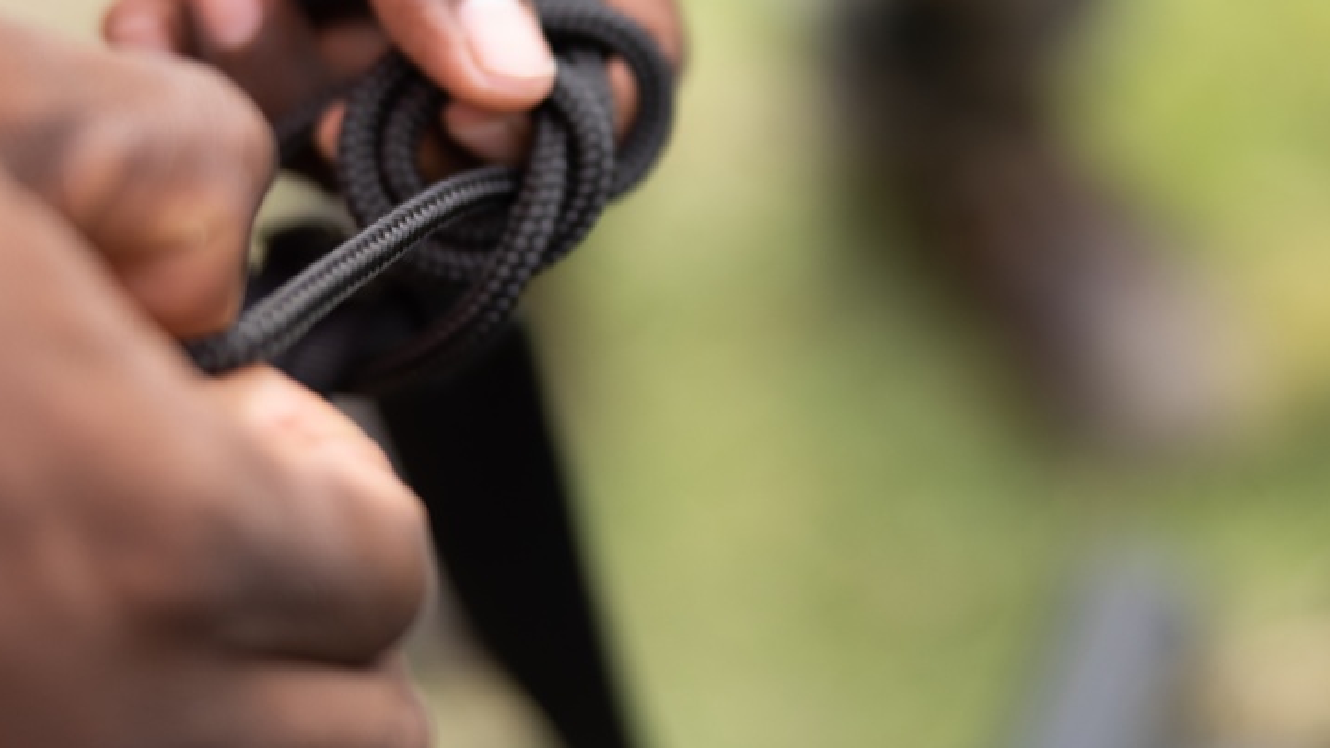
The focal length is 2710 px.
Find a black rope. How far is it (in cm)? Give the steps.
Pixel: (452, 210)
Opposite edges: (209, 373), (651, 37)
Span in the image = √((651 − 209)² + (373 − 37)²) = 555 px
Actual span ≈ 8.0 cm
Depth = focal length × actual span ÷ span in the image = 2710 × 8.0 ÷ 555 = 39.1 cm
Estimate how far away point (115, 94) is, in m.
0.305
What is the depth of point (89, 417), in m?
0.280
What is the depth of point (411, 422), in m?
0.428
